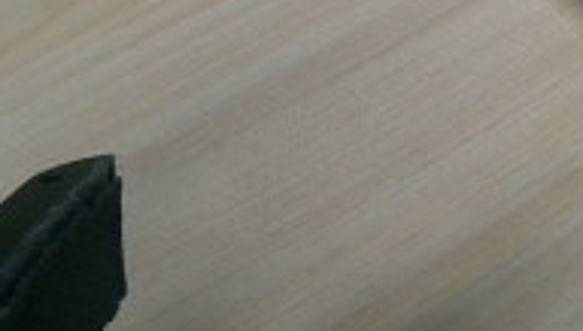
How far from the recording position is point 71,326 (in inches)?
3.13

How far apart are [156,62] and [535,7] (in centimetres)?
9.2

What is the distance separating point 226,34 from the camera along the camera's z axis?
153mm

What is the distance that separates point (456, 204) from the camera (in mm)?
138

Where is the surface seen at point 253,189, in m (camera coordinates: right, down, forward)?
(-0.008, 0.005, 0.138)

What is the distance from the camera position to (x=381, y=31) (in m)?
0.15

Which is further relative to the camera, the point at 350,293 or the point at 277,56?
the point at 277,56

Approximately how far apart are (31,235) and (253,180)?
0.221ft

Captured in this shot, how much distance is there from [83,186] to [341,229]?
63mm

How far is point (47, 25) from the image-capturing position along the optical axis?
0.15 metres

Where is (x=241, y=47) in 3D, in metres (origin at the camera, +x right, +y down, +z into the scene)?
(-0.011, -0.027, 0.152)

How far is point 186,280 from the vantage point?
0.427 ft

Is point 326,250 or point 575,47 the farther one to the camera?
point 575,47

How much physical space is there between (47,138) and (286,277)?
5.9 centimetres

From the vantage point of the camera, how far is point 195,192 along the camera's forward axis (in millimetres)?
137

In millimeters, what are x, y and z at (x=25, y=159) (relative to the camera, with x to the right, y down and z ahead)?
(-55, -1, 139)

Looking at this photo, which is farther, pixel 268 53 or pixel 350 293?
pixel 268 53

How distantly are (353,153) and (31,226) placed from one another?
0.08 metres

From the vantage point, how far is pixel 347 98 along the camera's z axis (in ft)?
0.48

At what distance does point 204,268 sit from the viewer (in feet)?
0.43

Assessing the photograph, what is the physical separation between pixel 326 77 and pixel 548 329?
0.07 m
